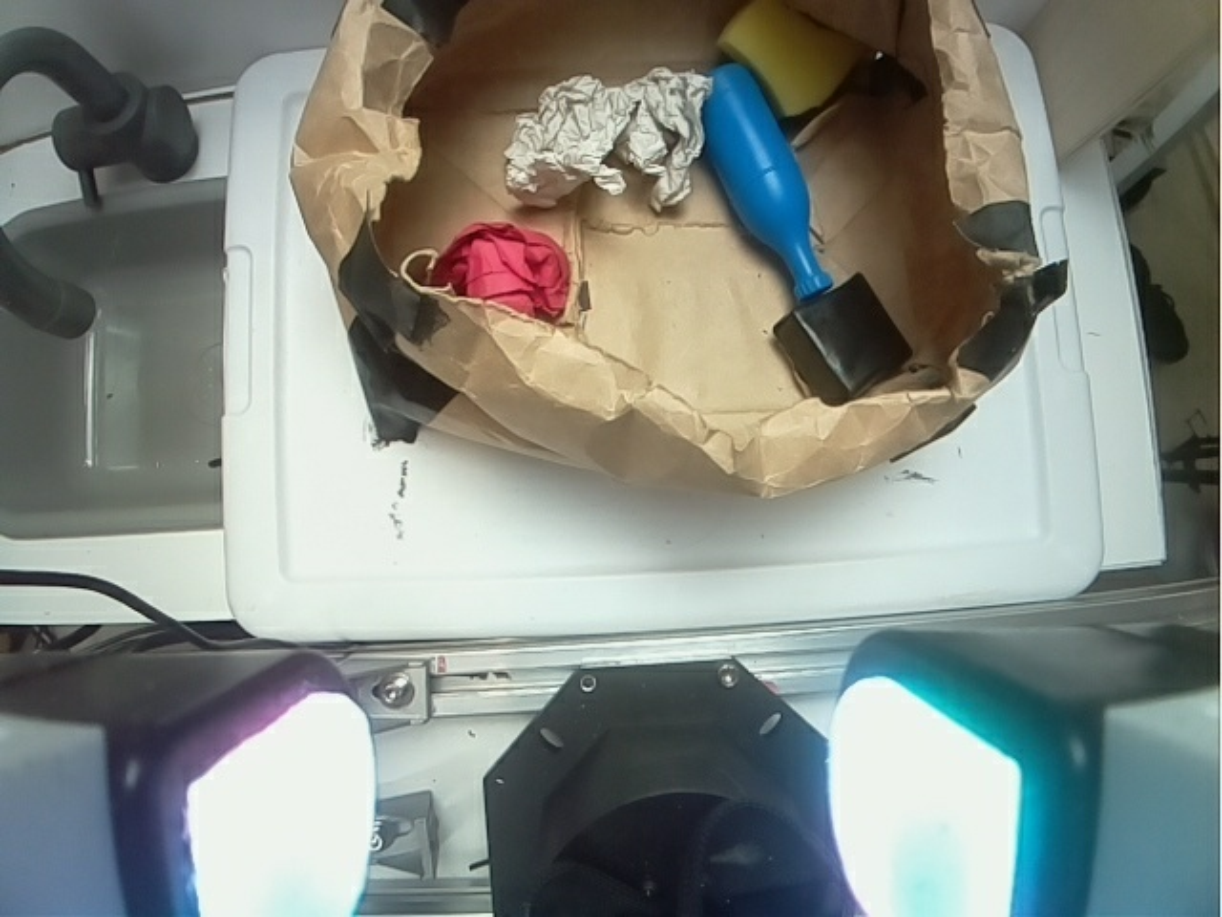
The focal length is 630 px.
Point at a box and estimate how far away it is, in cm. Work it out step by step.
Position in the image: (842, 337)
Edge pixels: (796, 371), (886, 313)
Size in the image = √((886 − 796)² + (371 − 313)²) = 107 px
Real size ≈ 4.7 cm
Depth = focal length × real size ÷ size in the image = 630 × 4.7 ÷ 107 = 27.7 cm
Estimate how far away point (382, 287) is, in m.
0.18
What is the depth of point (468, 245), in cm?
25.4
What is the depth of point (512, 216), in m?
0.30
